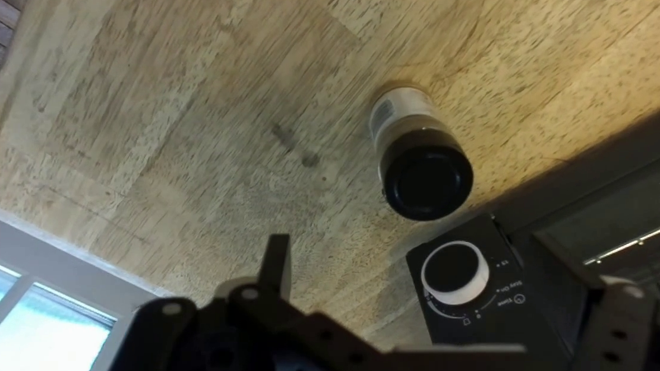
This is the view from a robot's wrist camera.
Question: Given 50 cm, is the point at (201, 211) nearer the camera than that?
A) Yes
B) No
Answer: A

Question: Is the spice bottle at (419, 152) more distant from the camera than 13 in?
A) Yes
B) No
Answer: B

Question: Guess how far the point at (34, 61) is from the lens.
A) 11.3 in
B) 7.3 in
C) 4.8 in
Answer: A

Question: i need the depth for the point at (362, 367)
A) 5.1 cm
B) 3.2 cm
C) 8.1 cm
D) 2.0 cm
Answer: C

